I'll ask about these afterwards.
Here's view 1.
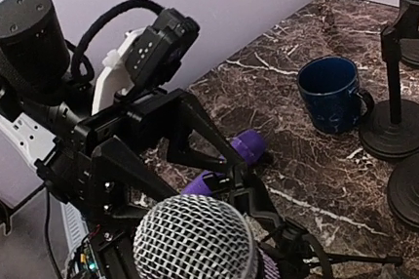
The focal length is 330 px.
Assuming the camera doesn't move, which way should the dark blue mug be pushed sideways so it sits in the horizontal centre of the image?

left

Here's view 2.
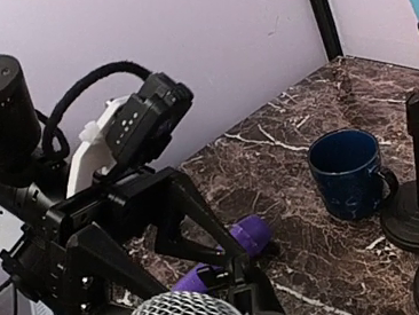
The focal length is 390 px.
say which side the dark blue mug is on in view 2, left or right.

right

